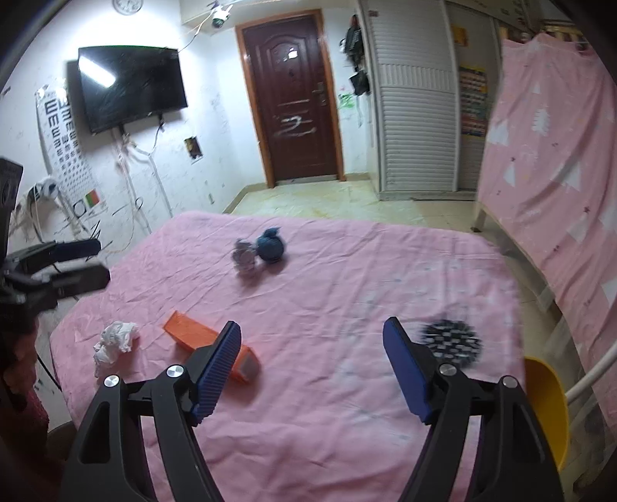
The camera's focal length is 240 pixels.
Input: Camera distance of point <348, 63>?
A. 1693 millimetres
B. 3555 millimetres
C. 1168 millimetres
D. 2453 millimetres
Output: A
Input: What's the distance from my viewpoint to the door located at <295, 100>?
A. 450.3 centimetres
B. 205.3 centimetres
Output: B
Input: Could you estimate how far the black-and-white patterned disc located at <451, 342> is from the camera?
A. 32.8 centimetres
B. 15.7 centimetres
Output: B
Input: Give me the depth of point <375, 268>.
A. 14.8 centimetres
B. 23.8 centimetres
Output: B
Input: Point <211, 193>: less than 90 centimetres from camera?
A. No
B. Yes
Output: A
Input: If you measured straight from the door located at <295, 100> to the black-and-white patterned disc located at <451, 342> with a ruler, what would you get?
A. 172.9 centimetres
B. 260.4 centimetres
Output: B
